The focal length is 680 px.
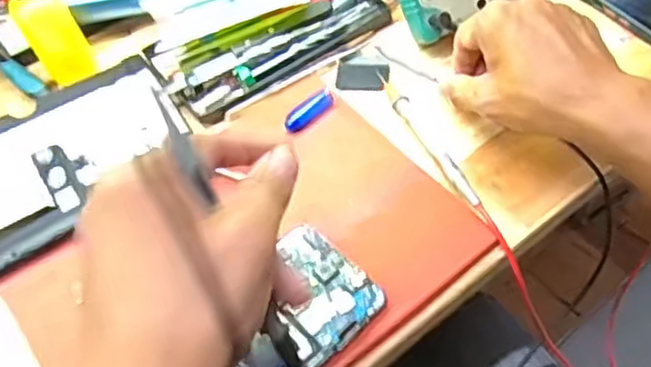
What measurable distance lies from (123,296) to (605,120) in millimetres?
257

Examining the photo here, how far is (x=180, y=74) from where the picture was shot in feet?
1.677

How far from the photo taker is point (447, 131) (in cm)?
46.3

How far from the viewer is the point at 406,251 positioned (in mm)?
410

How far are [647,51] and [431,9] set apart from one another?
17.1 centimetres

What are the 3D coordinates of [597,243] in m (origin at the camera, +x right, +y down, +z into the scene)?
(0.434, 0.095, 1.030)

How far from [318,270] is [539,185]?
154 millimetres

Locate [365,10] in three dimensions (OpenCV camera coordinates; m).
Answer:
(0.033, -0.140, 0.549)

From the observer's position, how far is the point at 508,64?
1.277 feet

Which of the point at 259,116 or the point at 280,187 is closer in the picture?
the point at 280,187

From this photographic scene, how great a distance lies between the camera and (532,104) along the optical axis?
1.230ft

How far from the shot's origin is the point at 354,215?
428 millimetres

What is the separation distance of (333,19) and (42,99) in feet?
0.753

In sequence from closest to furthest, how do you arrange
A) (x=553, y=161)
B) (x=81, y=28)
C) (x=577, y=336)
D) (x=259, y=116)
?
(x=553, y=161), (x=259, y=116), (x=81, y=28), (x=577, y=336)

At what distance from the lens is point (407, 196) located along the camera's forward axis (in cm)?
43.0

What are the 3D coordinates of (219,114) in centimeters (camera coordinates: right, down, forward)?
(-7.6, -5.1, 51.5)

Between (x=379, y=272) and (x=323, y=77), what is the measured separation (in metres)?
0.175

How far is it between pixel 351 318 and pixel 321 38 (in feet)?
0.790

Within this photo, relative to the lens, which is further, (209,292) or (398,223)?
(398,223)

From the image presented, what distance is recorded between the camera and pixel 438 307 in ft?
1.298

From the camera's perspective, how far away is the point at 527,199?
1.388ft

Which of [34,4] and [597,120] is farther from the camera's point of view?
[34,4]

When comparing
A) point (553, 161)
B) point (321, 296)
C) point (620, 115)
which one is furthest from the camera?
point (553, 161)
